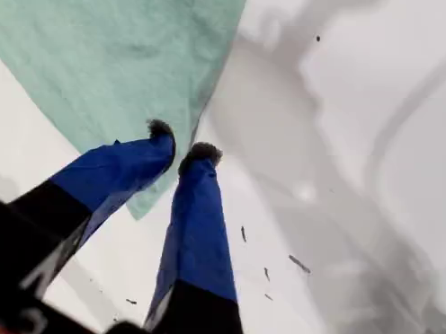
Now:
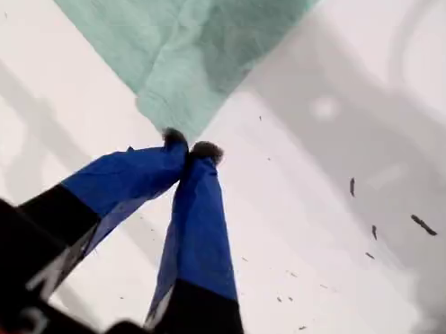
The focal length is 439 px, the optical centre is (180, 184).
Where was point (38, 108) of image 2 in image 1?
[9, 187]
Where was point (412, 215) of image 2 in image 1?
[296, 253]
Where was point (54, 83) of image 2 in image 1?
[22, 165]
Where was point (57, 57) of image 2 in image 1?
[24, 144]
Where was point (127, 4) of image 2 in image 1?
[74, 101]
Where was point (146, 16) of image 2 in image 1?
[88, 109]
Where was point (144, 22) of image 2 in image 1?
[87, 113]
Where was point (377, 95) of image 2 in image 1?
[254, 158]
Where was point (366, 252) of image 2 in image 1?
[270, 290]
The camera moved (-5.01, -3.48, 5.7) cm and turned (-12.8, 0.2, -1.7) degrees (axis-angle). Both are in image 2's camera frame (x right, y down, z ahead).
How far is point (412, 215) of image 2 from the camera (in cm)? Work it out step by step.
In image 1: (296, 253)
Lens distortion: small
With the camera's turn undone = (296, 253) rotated by (12.8, -0.2, 1.7) degrees = (293, 158)
Shift in x = 293 − 412 = -119 px
Pixels from centre = 293 − 180 = 113 px
Depth = (focal length × move right − pixels from centre × move ahead) / shift = (439 × (-5.01) − 113 × 5.7) / (-119) = (-2199.39 − 644.1) / (-119) = -2843.49 / (-119) = 23.9 cm
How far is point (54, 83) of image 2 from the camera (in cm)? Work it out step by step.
In image 1: (22, 165)
Lens distortion: small
With the camera's turn undone = (22, 165) rotated by (12.8, -0.2, 1.7) degrees = (17, 59)
Shift in x = 17 − 54 = -37 px
Pixels from centre = 17 − 180 = -163 px
Depth = (focal length × move right − pixels from centre × move ahead) / shift = (439 × (-5.01) − (-163) × 5.7) / (-37) = (-2199.39 − (-929.1)) / (-37) = -1270.29 / (-37) = 34.3 cm
